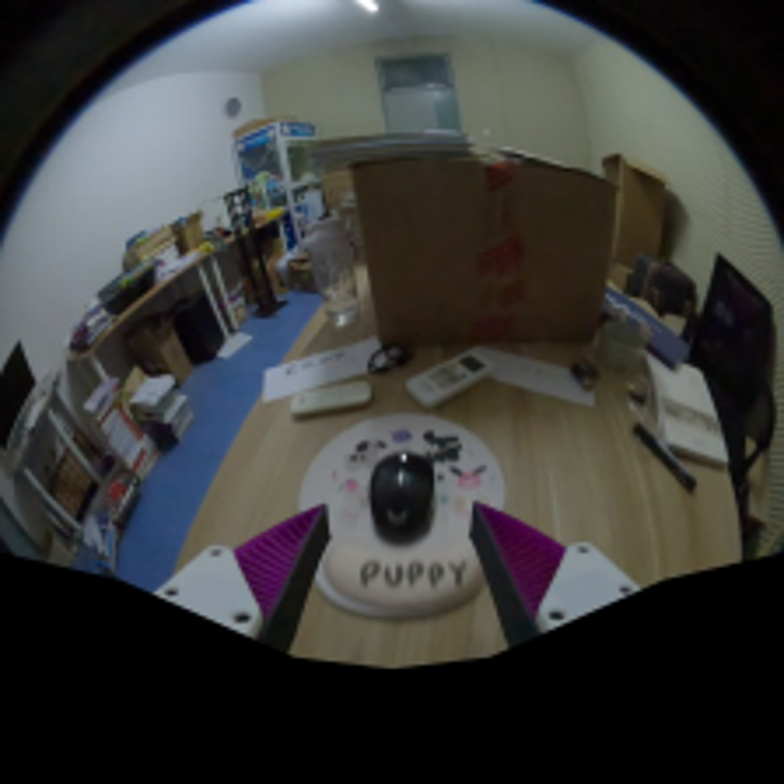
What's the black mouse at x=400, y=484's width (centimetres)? Approximately 5.8 centimetres
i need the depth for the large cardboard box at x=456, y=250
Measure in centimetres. Approximately 40.7 centimetres
